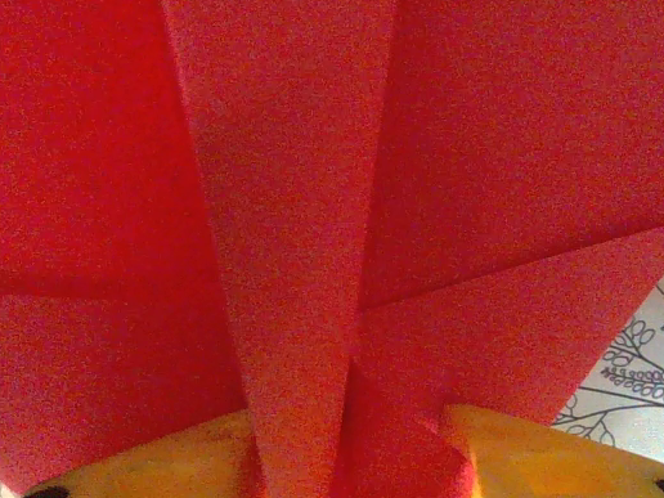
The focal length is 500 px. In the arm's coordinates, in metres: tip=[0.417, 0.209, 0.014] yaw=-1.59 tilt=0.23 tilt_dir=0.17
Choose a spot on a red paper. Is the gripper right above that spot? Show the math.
Red paper: at (152, 93)
Going straight down, the gripper lands at: (358, 429)
Offset right in the image: about -0.027 m
Offset up in the image: about 0.059 m
Image right, in the arm's axes = (cos(yaw), sin(yaw)) = (cos(-1.59), sin(-1.59)) = (-0.019, -1.000)
Image up, in the arm's axes = (-sin(yaw), cos(yaw)) = (1.000, -0.019)
Move = offset right * image right + offset up * image up = -0.027 * (-0.019, -1.000) + 0.059 * (1.000, -0.019) = (0.060, 0.026) m
Goal = tip + move = (0.417, 0.209) + (0.060, 0.026) = (0.477, 0.235) m
Distance to move = sqrt(0.060^2 + 0.026^2) = 0.065 m
Lined up (within 0.02 m)? 0.065 >= 0.02, so no
